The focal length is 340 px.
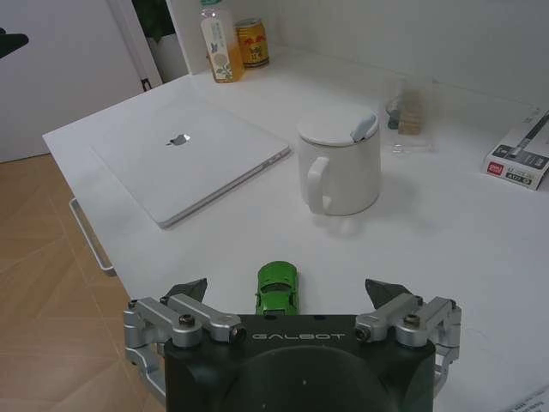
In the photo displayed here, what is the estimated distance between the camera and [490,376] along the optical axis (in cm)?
24.2

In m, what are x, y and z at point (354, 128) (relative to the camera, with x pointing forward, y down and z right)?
(0.330, -0.079, 0.083)

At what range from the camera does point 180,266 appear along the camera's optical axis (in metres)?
0.362

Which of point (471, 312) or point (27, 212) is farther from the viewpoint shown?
point (27, 212)

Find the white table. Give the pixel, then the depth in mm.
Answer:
(446, 249), 327 mm

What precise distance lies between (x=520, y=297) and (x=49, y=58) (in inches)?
100.60

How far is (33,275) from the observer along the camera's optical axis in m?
1.494

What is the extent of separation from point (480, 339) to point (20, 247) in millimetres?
1974

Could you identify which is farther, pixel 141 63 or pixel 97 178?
pixel 141 63

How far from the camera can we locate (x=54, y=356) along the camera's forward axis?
1.183m

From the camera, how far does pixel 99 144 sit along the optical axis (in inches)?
22.68

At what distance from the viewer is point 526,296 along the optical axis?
280 mm

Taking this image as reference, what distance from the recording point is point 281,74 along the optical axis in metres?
0.706

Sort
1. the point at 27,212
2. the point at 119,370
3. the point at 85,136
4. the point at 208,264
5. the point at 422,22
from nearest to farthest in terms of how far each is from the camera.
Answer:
the point at 208,264 < the point at 422,22 < the point at 85,136 < the point at 119,370 < the point at 27,212

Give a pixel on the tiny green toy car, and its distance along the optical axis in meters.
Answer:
(276, 289), 0.299 meters

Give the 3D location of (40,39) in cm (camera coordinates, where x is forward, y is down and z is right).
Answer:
(197.1, -100.6, -135.9)

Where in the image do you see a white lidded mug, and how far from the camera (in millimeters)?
(339,167), 336 millimeters

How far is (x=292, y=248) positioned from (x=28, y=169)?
8.131 feet

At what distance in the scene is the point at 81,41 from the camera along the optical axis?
206.1 centimetres

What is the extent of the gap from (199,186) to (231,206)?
0.056 meters

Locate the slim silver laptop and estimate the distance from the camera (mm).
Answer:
(190, 158), 495 mm
